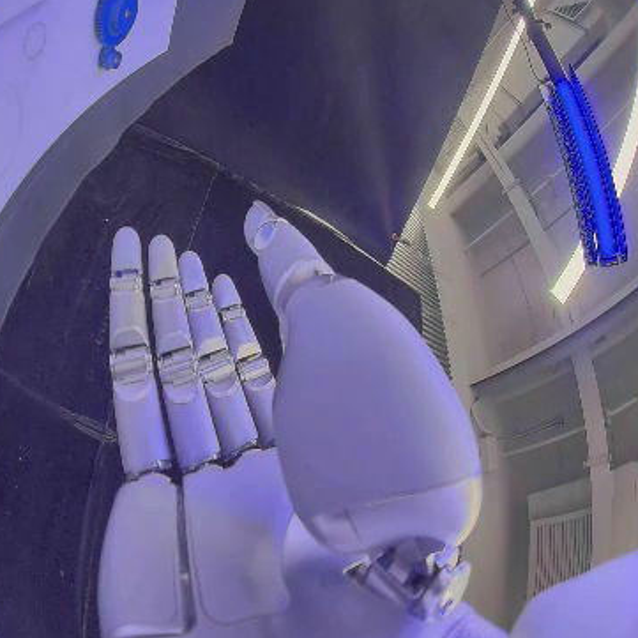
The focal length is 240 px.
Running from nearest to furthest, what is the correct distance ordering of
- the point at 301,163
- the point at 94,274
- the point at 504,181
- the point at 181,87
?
1. the point at 94,274
2. the point at 181,87
3. the point at 301,163
4. the point at 504,181

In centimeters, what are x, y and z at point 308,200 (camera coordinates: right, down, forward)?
(-4.6, -43.5, 104.2)

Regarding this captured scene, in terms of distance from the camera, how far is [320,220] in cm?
110.1

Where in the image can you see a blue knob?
(117,7)

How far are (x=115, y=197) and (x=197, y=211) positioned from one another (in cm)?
30.3

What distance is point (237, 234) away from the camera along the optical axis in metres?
0.797

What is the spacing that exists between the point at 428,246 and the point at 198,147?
175.9cm

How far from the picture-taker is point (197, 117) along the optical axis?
72.4 cm

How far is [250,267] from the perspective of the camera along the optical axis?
78.4cm

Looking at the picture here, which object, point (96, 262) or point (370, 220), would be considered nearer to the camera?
point (96, 262)

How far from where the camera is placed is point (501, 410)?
166.0 centimetres

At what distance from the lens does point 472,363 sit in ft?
5.471

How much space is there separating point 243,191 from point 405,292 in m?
0.866

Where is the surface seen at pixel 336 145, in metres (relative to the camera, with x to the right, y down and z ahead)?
(0.085, -0.621, 0.961)

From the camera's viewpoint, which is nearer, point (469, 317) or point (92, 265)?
point (92, 265)

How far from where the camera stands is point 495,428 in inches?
60.52

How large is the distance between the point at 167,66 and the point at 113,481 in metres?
0.767

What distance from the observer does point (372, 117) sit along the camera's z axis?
0.933 meters
